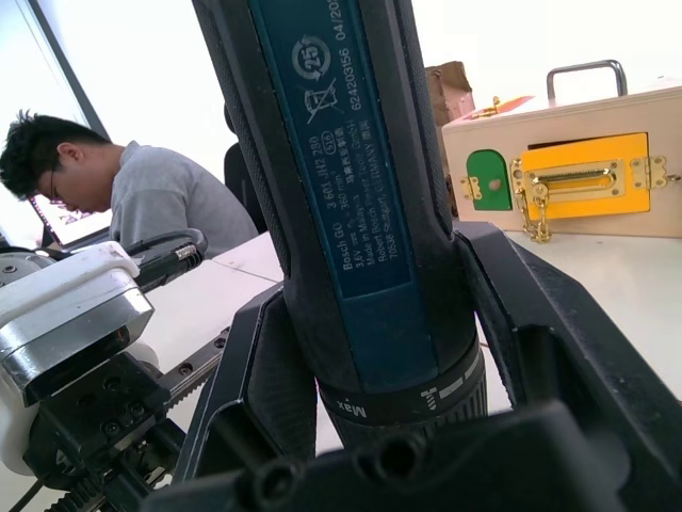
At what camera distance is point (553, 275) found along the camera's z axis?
6.7 cm

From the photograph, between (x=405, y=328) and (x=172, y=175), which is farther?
(x=172, y=175)

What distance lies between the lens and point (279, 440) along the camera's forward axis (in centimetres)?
6.7

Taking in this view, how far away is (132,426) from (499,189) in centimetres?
40.4

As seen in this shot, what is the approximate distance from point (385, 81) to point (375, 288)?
34 millimetres

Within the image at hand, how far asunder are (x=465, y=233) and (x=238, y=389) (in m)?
0.051

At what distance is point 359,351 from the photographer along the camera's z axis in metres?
0.077

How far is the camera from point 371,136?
0.212 feet

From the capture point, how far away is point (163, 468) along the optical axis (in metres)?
0.154

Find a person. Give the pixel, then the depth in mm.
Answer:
[132, 197], 909 mm

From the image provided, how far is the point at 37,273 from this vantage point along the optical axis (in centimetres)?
11.8

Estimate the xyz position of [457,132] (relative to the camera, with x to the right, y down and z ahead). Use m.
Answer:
(0.122, -0.125, 0.435)

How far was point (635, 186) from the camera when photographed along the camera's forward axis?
14.33 inches

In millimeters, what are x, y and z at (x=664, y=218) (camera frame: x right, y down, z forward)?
(289, -31, 369)

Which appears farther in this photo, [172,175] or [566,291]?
[172,175]

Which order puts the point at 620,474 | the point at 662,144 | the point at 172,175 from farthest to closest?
the point at 172,175 → the point at 662,144 → the point at 620,474

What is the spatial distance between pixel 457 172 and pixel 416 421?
1.337 ft

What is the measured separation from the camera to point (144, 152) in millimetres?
995
